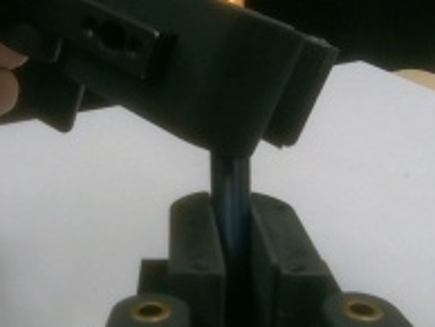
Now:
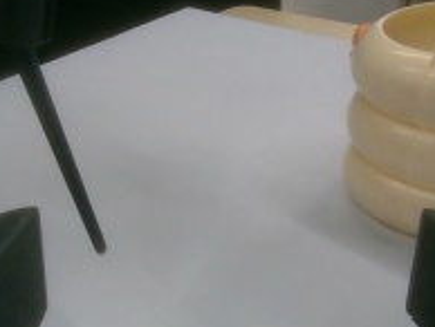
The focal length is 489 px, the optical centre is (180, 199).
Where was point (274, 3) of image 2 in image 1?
[434, 68]
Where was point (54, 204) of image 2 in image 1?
hidden
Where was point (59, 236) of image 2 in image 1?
hidden
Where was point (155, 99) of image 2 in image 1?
[324, 157]
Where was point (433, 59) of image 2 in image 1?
out of view
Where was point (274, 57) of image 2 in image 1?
out of view
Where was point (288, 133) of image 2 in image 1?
out of view
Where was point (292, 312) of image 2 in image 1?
out of view
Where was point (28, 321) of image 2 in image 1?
on the gripper
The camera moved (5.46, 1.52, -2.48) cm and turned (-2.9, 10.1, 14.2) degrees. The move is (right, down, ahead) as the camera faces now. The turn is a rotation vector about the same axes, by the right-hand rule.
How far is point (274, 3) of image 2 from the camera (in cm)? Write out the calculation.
In image 1: (434, 68)
Lens distortion: small
Without the rotation = (434, 68) rotated by (2.9, -10.1, -14.2) degrees = (297, 5)
Parallax in x = 297 − 274 = 23 px
Pixels from centre = 297 − 180 = 117 px
Depth = (focal length × move right − pixels from centre × move ahead) ÷ parallax = (489 × 5.46 − 117 × (-2.48)) ÷ 23 = (2669.94 − (-290.16)) ÷ 23 = 2960.1 ÷ 23 = 128.7 cm
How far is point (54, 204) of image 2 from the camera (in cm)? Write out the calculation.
In image 1: hidden, so can't triangulate
Depth by eye ≈ 32.7 cm
